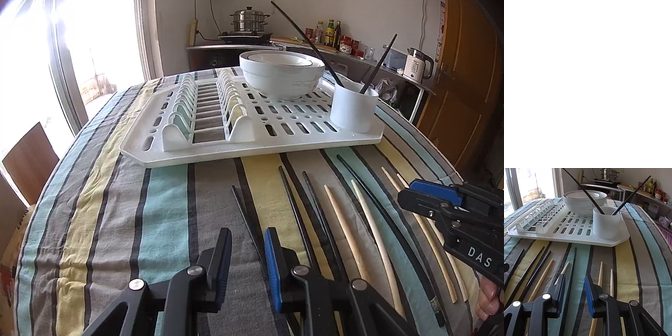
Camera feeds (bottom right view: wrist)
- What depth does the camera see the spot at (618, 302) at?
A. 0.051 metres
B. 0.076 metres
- B
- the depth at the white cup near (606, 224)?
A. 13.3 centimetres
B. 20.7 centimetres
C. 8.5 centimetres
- B
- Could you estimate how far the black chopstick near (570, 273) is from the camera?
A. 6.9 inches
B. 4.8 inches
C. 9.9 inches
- A
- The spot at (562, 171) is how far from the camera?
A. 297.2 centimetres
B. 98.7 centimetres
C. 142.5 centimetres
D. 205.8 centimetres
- B
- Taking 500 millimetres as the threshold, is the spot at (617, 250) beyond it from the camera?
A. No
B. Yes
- A
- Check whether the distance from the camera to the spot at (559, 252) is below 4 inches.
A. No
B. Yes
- A
